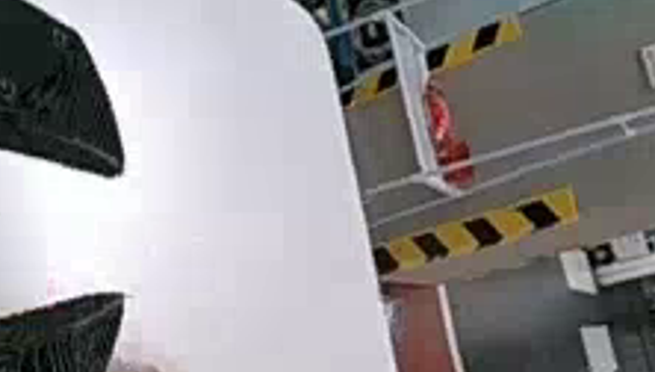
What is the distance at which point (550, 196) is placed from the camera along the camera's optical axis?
1961 mm

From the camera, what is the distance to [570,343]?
5358mm

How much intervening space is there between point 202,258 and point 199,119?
9.2cm

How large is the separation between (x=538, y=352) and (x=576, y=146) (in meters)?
2.831

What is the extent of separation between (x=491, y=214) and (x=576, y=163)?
30.3 cm

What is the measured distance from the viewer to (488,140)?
210.2 cm

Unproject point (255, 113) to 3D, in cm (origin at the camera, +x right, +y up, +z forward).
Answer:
(-5.1, 5.1, 46.1)

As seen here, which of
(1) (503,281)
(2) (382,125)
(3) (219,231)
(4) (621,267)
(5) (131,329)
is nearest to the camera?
(5) (131,329)

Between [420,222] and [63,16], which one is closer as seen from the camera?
[63,16]

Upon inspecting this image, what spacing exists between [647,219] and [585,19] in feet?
2.472

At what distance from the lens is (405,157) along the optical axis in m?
2.239

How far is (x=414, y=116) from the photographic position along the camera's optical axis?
6.190 feet

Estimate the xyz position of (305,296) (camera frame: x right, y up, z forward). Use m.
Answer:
(-0.015, -0.077, 0.439)

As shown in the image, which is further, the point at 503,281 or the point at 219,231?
the point at 503,281

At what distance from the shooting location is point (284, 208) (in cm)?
45.4

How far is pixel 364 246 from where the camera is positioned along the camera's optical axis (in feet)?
1.767

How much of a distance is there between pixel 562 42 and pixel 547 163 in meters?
0.434

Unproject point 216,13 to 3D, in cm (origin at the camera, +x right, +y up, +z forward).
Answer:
(-7.7, 12.0, 46.0)

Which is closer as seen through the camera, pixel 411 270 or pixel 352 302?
pixel 352 302

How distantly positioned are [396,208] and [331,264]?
1.718 metres

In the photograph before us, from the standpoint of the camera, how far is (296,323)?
420 mm

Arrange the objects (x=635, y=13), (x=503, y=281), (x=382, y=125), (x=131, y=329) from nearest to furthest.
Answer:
(x=131, y=329)
(x=635, y=13)
(x=382, y=125)
(x=503, y=281)

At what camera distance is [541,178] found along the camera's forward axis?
198.2 centimetres
